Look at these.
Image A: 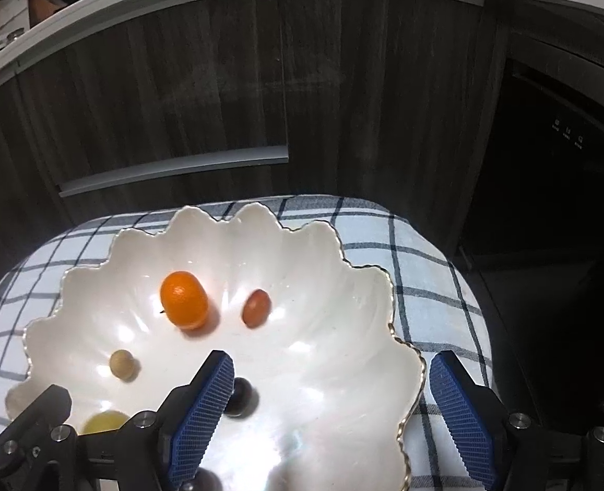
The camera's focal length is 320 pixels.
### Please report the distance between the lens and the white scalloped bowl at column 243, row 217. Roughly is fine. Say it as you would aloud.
Two hundred sixty-four millimetres.

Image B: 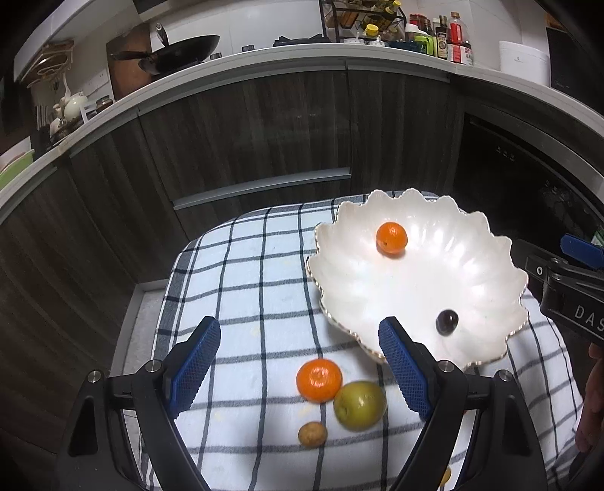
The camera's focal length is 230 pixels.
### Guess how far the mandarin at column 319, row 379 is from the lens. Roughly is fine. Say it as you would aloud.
One hundred ninety-one millimetres.

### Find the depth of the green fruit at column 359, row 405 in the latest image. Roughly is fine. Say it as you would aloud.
One hundred fifty-nine millimetres.

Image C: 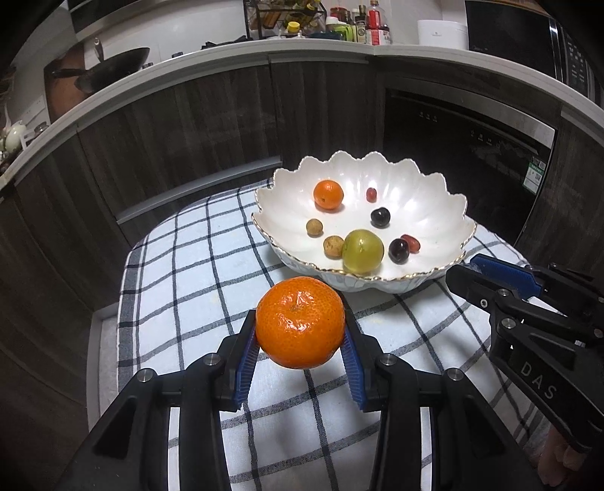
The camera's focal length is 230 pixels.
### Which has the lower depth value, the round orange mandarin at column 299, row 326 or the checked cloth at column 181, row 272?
The round orange mandarin.

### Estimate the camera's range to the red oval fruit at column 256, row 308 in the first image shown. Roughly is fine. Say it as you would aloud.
Two hundred forty-six millimetres.

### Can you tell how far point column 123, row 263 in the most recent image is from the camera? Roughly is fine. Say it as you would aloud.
Six hundred seventy-four millimetres.

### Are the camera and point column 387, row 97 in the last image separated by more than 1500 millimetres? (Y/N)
N.

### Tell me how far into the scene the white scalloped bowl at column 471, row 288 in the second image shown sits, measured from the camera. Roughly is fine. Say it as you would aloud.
Two hundred fifty-seven millimetres.

